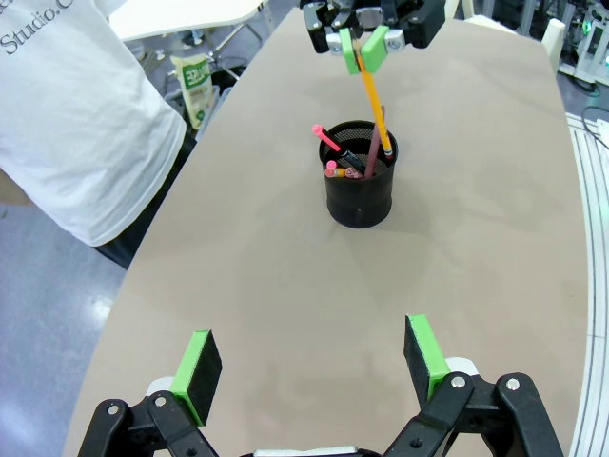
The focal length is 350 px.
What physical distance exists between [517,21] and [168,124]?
7.452ft

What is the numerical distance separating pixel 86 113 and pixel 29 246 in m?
2.01

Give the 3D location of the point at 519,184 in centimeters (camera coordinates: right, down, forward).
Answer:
(29.5, -7.5, 41.4)

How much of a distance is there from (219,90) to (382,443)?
6.485 ft

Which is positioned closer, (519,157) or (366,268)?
(366,268)

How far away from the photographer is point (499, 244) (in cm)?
38.1

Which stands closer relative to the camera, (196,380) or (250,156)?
(196,380)

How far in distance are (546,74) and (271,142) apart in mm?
557

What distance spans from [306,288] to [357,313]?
65mm

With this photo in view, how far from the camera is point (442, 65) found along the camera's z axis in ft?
1.78

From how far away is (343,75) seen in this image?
557mm

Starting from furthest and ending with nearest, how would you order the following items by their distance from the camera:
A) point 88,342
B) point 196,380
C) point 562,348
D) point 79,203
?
point 88,342
point 79,203
point 562,348
point 196,380

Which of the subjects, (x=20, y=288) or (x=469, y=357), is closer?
(x=469, y=357)

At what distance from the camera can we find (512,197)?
0.41 meters

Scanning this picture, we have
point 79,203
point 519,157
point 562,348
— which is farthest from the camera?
point 79,203

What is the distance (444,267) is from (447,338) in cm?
8.4

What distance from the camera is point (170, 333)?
39.0 centimetres

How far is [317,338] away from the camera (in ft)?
1.20

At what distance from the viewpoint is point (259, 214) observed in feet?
1.47

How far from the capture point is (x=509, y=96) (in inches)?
19.30

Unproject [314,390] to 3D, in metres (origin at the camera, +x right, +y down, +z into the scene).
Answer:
(0.008, 0.161, 0.340)

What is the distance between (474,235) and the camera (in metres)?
0.39

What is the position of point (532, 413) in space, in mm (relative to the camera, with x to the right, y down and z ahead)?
(62, 48, 71)
